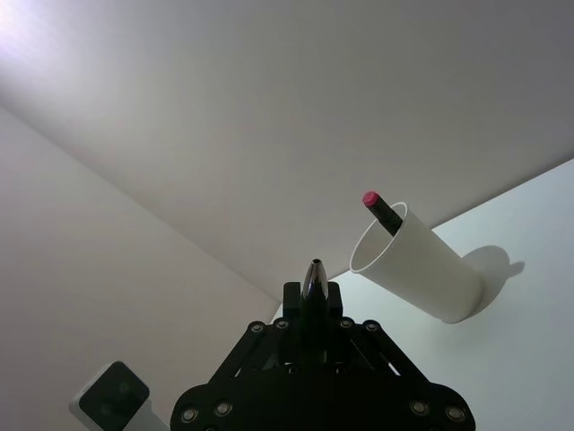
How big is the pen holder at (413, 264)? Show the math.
Physical size: about 13.0 cm
Opposite edges: (368, 228), (462, 319)
Apparent size = sqrt((462 - 368)^2 + (319 - 228)^2) = 131 px
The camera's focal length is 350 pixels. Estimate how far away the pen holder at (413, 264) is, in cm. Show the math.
Distance = focal length * physical size / apparent size = 350 * 13.0 / 131 = 34.7 cm
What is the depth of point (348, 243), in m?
0.679
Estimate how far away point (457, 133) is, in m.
0.400
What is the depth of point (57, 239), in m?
0.931
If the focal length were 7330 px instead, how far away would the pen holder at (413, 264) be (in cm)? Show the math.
Distance = focal length * physical size / apparent size = 7330 * 13.0 / 131 = 727.4 cm
